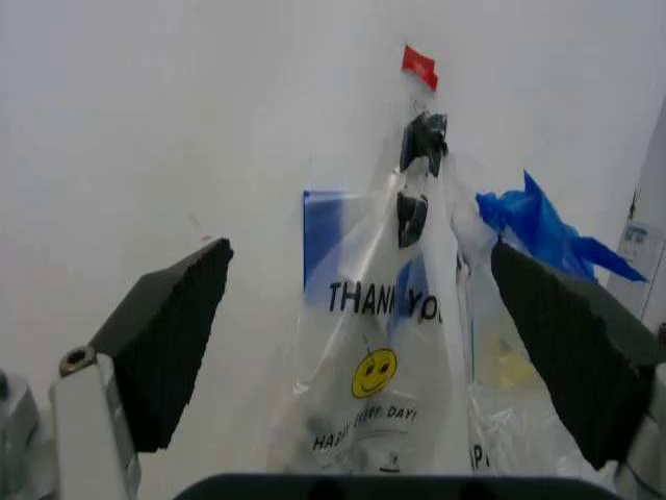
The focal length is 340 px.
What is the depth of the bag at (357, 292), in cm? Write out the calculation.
Real size ≈ 21.0 cm
Endpoints: (304, 286), (441, 304)
Size in pixels = sqrt((441 - 304)^2 + (304 - 286)^2) = 138 px
Depth = focal length * real size / size in pixels = 340 * 21.0 / 138 = 51.7 cm
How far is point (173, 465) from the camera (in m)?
0.447
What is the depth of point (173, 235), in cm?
40.3
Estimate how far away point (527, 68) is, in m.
0.521
